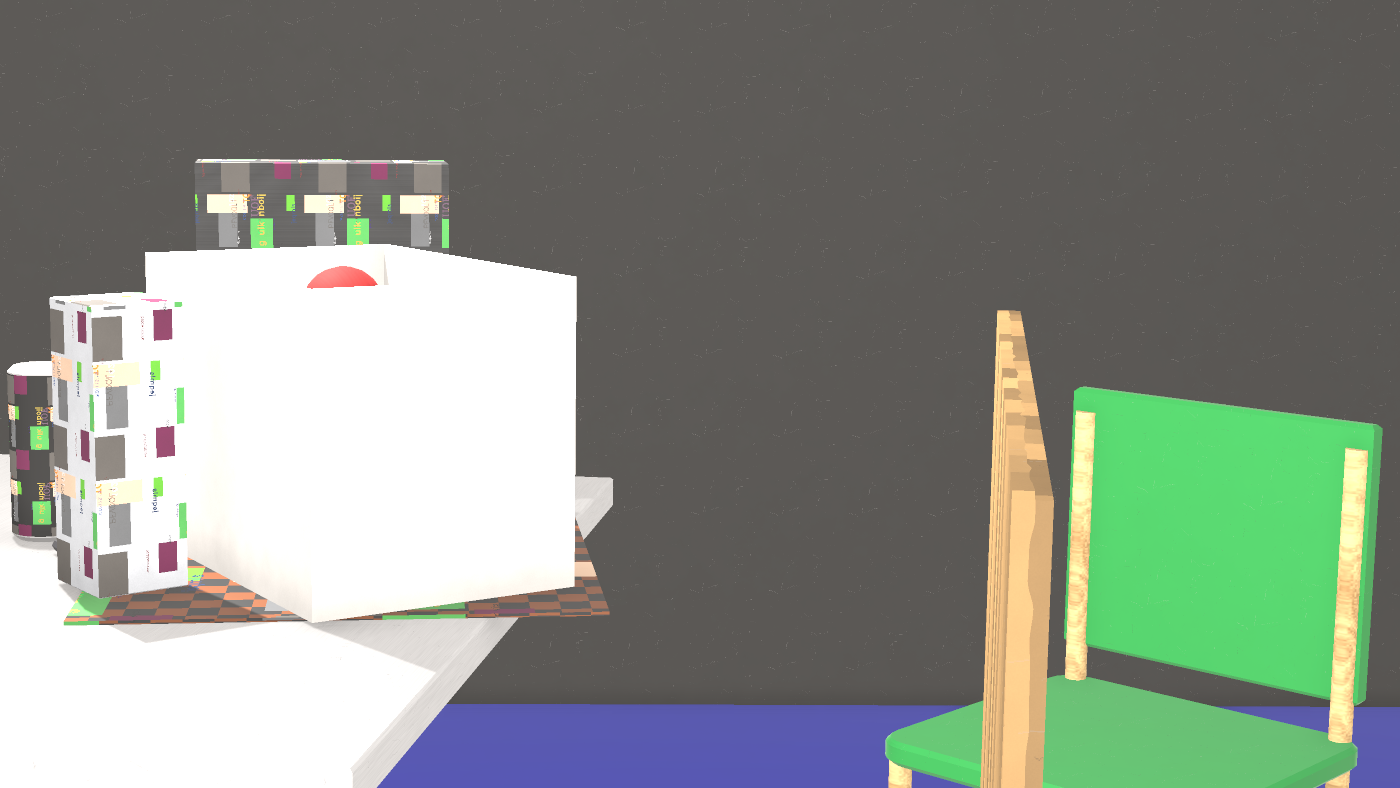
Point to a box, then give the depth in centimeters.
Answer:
[119, 442], 148.1 centimeters

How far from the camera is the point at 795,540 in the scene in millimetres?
4303

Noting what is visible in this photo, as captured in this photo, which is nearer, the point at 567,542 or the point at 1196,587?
the point at 567,542

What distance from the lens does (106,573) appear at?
148.7 centimetres

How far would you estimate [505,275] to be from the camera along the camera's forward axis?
1.585 m

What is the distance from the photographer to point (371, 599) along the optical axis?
1453 millimetres

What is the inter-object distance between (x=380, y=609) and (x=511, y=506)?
4.59 inches

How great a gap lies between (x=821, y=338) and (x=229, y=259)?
263.5 cm

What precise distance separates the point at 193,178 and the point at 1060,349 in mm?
1706

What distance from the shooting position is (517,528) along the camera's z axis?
1509 mm

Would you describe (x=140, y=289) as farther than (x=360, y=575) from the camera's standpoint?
Yes

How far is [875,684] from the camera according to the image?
4353 mm

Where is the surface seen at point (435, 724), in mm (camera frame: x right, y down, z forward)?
(-509, 636, 4189)

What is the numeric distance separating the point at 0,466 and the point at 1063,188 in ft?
8.707

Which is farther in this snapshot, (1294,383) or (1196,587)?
(1294,383)

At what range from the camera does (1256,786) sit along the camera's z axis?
2.478 metres

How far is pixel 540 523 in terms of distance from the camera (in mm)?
1519

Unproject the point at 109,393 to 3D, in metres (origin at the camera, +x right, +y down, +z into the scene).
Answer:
(-0.399, 0.000, 1.472)
